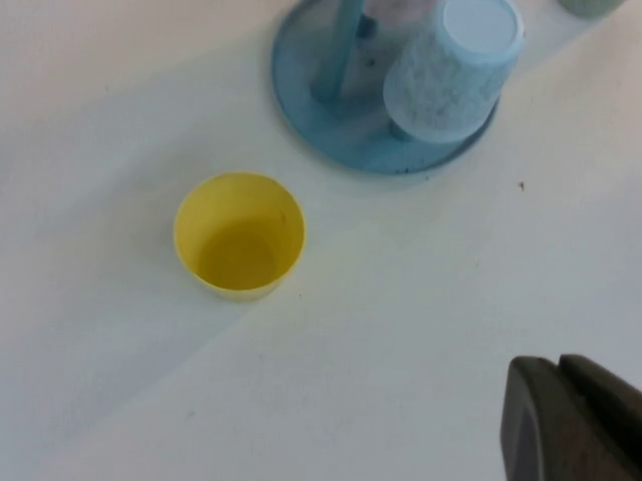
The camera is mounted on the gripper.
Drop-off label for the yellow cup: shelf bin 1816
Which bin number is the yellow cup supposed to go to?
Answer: The yellow cup should go to bin 1816.
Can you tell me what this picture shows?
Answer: A yellow cup sits on a pale surface near a blue rack with a light blue cup upside down on it, with part of a dark gripper at the lower right.
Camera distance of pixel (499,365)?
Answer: About 44.0cm
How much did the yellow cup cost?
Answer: I can't tell its price from a photo.
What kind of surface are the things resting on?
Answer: A plain, pale, flat surface
